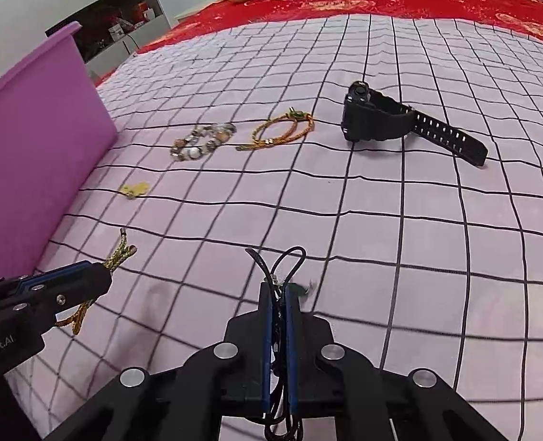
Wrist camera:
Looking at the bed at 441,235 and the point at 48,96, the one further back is the point at 48,96.
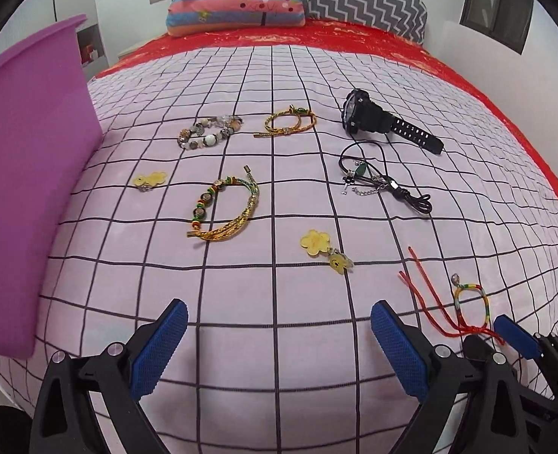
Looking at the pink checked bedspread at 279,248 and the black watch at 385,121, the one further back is the black watch.
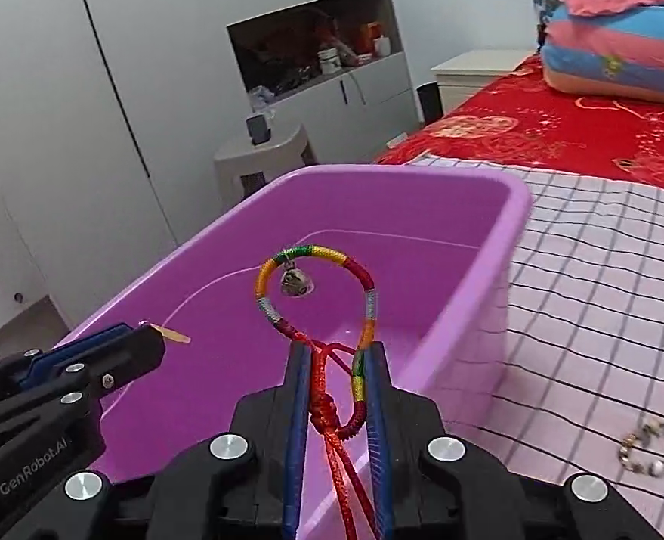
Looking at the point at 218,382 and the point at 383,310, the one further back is the point at 383,310.
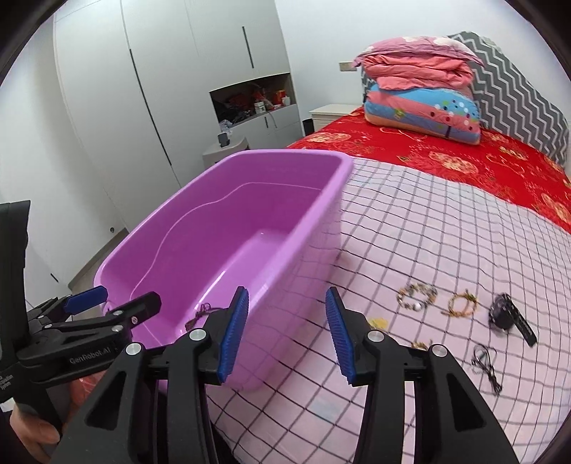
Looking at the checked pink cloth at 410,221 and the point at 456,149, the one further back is the point at 456,149.
